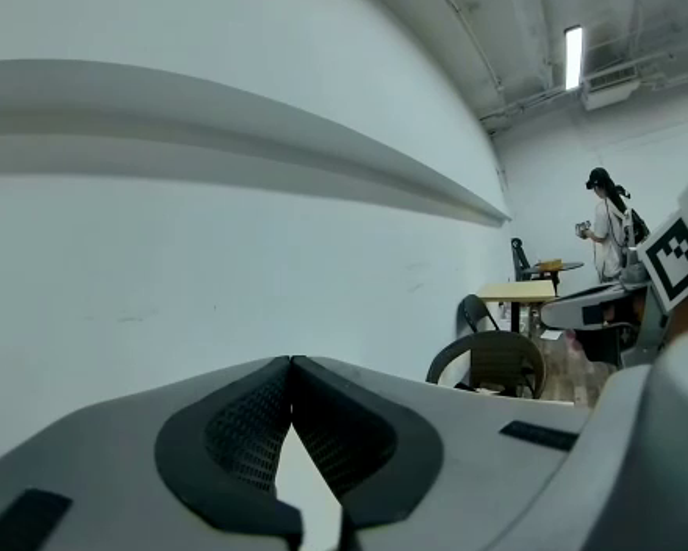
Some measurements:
farther from camera: point x=83, y=360 than point x=483, y=187? Yes or no?
No

Which sits closer to the camera, point x=247, y=39 or point x=382, y=204, in this frame?
Point x=247, y=39

Point x=193, y=94 or point x=490, y=111, farther from camera?
Point x=490, y=111

What distance separates point x=305, y=93 from the camera?
49.3 centimeters

Please compute the straight-line distance between point x=382, y=204 and point x=193, y=94.
81.0 centimeters

Point x=490, y=111 from point x=247, y=39, distance?
469.7 centimeters

